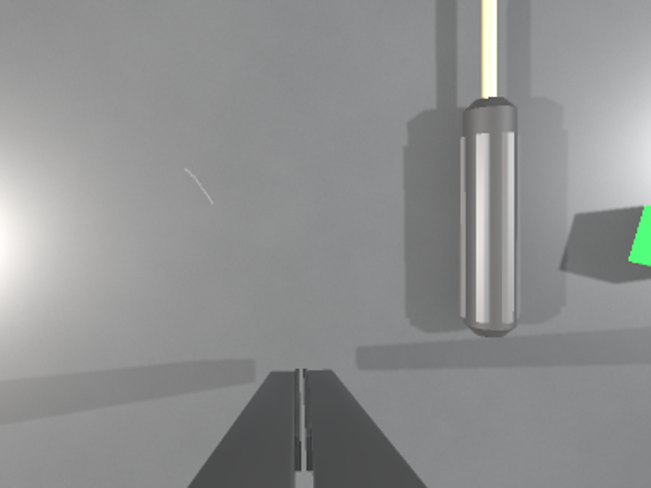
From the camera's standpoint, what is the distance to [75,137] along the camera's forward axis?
135 mm

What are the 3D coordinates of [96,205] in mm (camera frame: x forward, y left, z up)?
(137, 71, 12)

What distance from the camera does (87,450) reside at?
14.5cm

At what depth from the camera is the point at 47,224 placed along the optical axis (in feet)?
0.452

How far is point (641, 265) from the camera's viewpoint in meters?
0.142

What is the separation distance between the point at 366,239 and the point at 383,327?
2.8 cm

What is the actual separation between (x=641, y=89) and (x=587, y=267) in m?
0.054

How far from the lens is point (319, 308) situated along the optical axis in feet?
0.465

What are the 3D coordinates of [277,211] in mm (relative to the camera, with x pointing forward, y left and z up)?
(139, 15, 10)

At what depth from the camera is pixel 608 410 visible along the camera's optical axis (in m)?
0.146

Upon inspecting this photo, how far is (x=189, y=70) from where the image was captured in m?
0.134

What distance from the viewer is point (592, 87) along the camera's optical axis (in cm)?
13.7

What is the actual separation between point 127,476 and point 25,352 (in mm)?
51

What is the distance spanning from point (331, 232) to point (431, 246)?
31 mm
